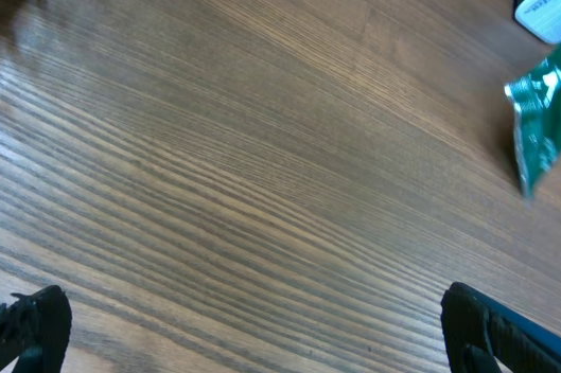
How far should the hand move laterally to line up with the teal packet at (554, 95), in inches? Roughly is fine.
11 inches to the right
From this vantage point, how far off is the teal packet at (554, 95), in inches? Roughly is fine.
13 inches
